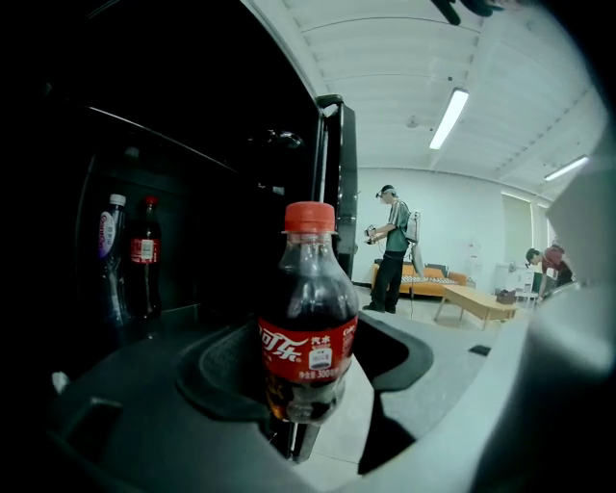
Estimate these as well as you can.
<question>How far into the scene is point (380, 214), counting from the camera? [m] Answer in JSON.</question>
<answer>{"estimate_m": 2.9}</answer>
<question>What's the depth of point (411, 314) in this frame? [m] Answer in JSON.</question>
<answer>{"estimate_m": 1.6}</answer>
<question>closer one? point (368, 288) / point (371, 235)
Answer in JSON.</question>
<answer>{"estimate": "point (371, 235)"}</answer>
<question>Estimate depth: point (427, 256). [m] Answer in JSON.</question>
<answer>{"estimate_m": 2.5}</answer>
<question>How far from point (360, 168) is point (371, 235)? [m] Answer in JSON.</question>
<answer>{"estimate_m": 2.2}</answer>
